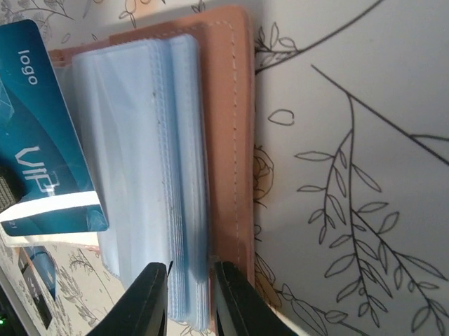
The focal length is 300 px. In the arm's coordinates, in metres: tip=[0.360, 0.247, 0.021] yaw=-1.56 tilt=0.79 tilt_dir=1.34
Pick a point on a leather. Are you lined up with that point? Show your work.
Leather: pixel (231, 126)
Going straight down, the gripper lands at: (197, 275)
Gap right in the image ≈ 0.011 m
Gap up in the image ≈ 0.048 m
Image right, in the arm's axes = (cos(yaw), sin(yaw)) = (cos(-1.56), sin(-1.56)) = (0.011, -1.000)
Image up, in the arm's axes = (-sin(yaw), cos(yaw)) = (1.000, 0.011)
Move = gap right × image right + gap up × image up = 0.011 × (0.011, -1.000) + 0.048 × (1.000, 0.011) = (0.048, -0.010) m
Target = tip + move = (0.360, 0.247) + (0.048, -0.010) = (0.408, 0.237) m
Distance to move = √(0.048² + (-0.010)²) = 0.049 m
Lined up (within 0.02 m)? 0.049 ≥ 0.02, so no
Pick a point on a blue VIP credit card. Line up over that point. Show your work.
Blue VIP credit card: pixel (10, 134)
Going straight down, the gripper lands at: (197, 275)
Gap right in the image ≈ -0.074 m
Gap up in the image ≈ 0.042 m
Image right, in the arm's axes = (cos(yaw), sin(yaw)) = (cos(-1.56), sin(-1.56)) = (0.011, -1.000)
Image up, in the arm's axes = (-sin(yaw), cos(yaw)) = (1.000, 0.011)
Move = gap right × image right + gap up × image up = -0.074 × (0.011, -1.000) + 0.042 × (1.000, 0.011) = (0.041, 0.074) m
Target = tip + move = (0.360, 0.247) + (0.041, 0.074) = (0.401, 0.321) m
Distance to move = √(0.041² + 0.074²) = 0.085 m
Lined up before the move (within 0.02 m)? 0.085 ≥ 0.02, so no
